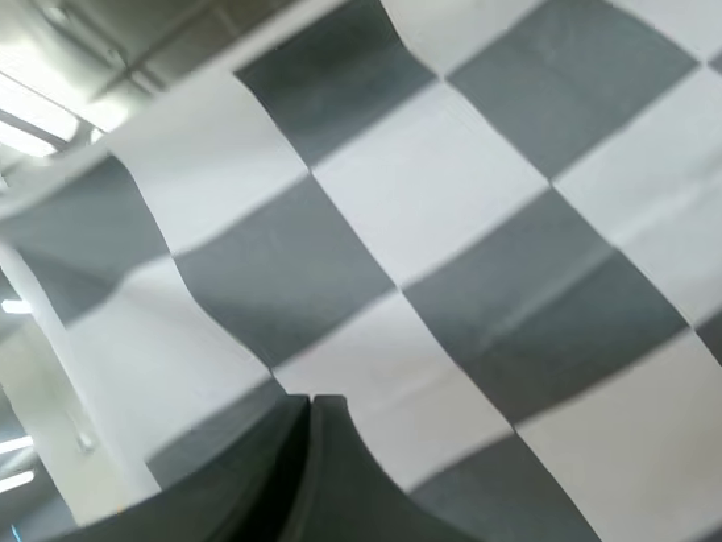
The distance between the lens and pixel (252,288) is 46.9 cm.
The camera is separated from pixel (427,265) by 44.1 cm.
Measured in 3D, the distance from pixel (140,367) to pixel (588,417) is 39.4 cm.
